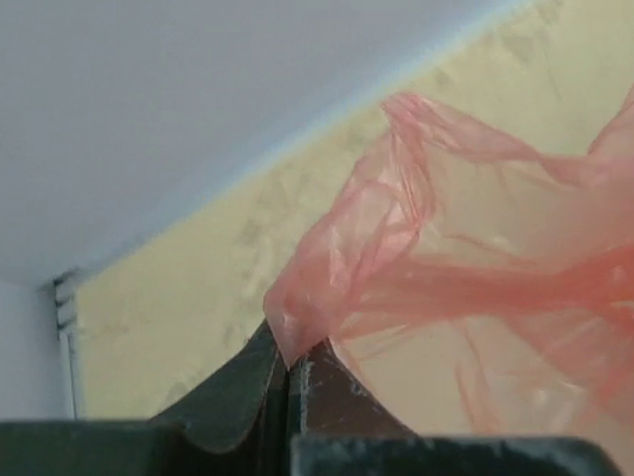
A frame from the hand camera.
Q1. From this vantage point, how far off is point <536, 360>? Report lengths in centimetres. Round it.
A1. Maybe 35 centimetres.

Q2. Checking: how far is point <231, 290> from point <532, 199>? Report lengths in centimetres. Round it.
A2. My estimate is 27 centimetres.

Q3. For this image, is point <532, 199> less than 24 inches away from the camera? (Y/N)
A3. Y.

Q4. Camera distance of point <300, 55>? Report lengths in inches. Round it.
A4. About 20 inches from the camera.

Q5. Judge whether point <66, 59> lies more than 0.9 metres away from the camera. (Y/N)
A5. N.

